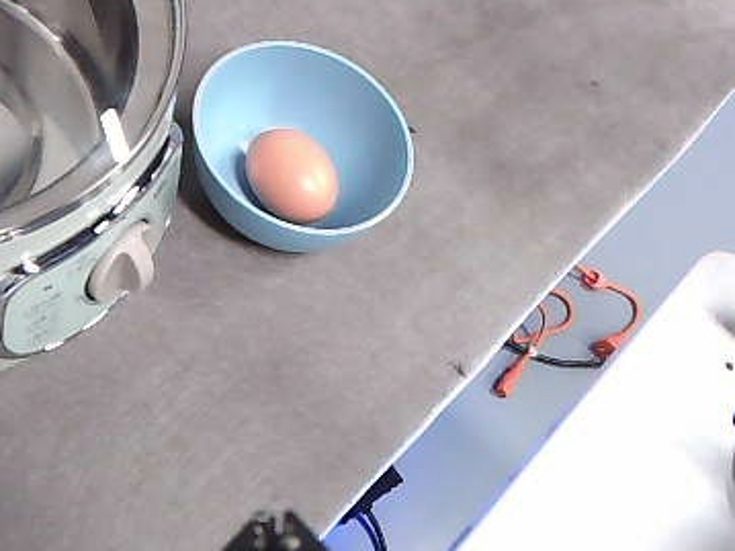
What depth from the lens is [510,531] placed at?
470 mm

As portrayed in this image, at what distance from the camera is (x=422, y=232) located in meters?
0.546

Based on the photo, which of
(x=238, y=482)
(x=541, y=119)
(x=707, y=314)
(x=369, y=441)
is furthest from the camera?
(x=541, y=119)

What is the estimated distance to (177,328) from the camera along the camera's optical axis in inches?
18.23

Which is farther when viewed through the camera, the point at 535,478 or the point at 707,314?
the point at 707,314

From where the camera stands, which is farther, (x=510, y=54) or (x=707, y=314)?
(x=510, y=54)

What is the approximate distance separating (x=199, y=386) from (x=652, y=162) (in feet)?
1.137

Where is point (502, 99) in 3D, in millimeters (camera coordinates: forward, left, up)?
(621, -85, 112)

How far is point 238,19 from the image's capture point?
0.580 metres

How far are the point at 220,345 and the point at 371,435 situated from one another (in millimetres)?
90

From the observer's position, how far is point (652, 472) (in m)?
0.514

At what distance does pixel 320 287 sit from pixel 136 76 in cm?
16.8

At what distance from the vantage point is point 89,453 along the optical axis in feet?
1.371

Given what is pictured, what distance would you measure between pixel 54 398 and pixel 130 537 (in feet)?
0.248

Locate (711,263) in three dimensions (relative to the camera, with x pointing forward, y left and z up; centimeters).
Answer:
(60.5, -21.1, 0.6)

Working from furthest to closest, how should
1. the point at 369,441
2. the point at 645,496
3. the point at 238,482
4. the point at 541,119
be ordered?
the point at 541,119 → the point at 645,496 → the point at 369,441 → the point at 238,482

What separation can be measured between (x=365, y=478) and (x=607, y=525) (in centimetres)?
13.2

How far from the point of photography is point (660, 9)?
715mm

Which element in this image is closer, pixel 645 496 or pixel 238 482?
pixel 238 482

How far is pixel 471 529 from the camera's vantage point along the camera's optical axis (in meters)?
0.470

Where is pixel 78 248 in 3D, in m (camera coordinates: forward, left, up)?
(0.342, 0.108, 0.010)

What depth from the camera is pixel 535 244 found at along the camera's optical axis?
57.0cm

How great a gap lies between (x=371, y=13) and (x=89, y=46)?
234 mm
